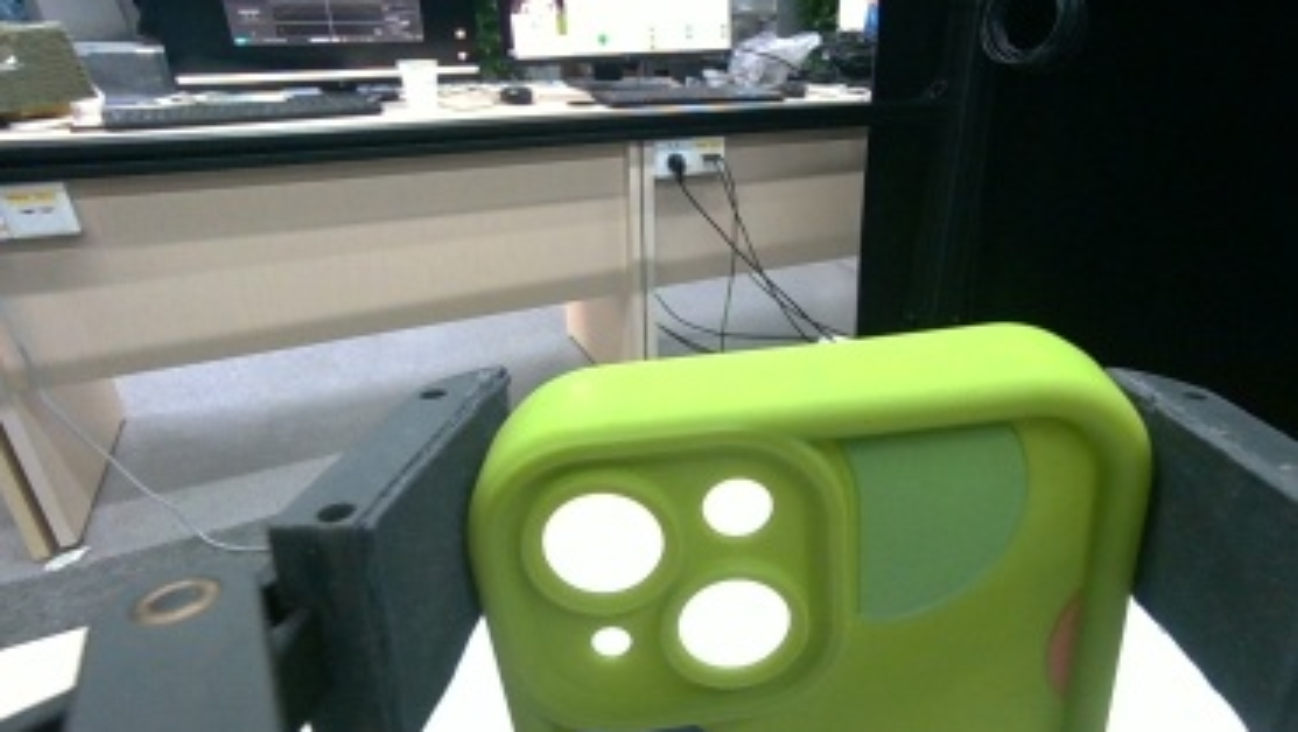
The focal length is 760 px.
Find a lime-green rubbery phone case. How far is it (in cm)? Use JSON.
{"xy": [806, 534], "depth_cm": 8.5}
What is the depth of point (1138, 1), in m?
1.127
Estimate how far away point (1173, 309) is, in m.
1.193
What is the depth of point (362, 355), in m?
2.272
